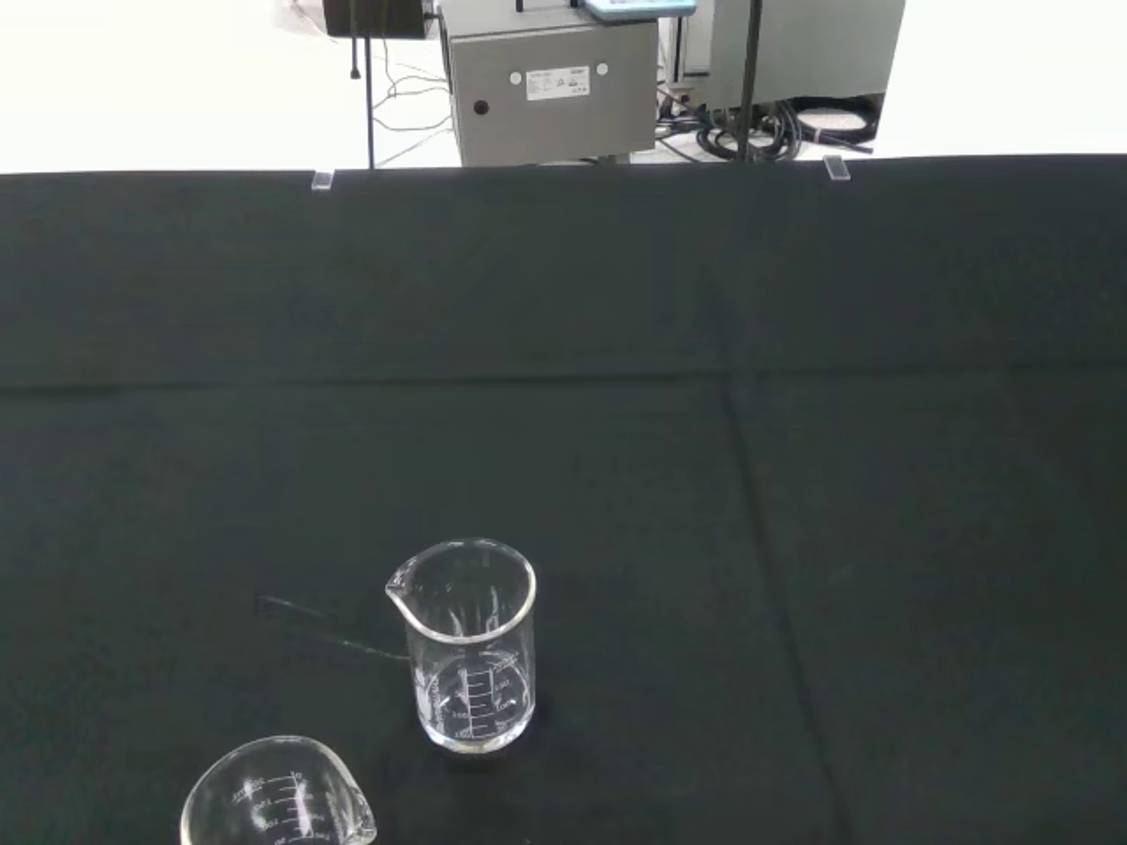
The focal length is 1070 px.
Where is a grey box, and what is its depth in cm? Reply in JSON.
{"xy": [548, 80], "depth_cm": 193.3}
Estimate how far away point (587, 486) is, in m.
0.719
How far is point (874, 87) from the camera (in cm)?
234.2
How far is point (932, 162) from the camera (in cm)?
107.0
